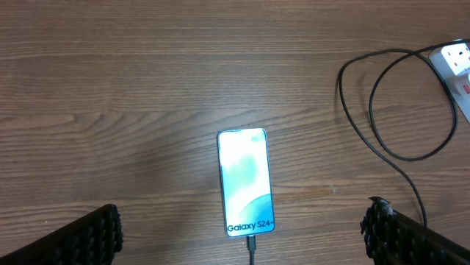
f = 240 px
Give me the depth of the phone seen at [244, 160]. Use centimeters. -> 36.5cm
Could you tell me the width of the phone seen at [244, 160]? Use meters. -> 0.073m
